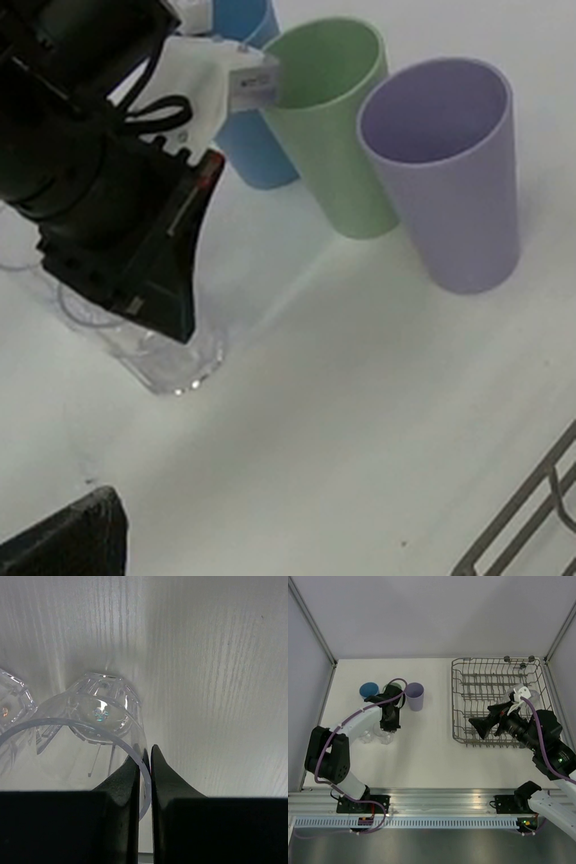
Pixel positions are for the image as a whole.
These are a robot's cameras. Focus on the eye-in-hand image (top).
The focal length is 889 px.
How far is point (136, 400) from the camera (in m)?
0.595
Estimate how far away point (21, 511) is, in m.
0.569
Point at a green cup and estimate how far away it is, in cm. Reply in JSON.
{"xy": [329, 114], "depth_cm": 51.3}
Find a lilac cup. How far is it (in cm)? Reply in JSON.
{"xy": [443, 170], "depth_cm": 46.3}
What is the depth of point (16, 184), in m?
0.387
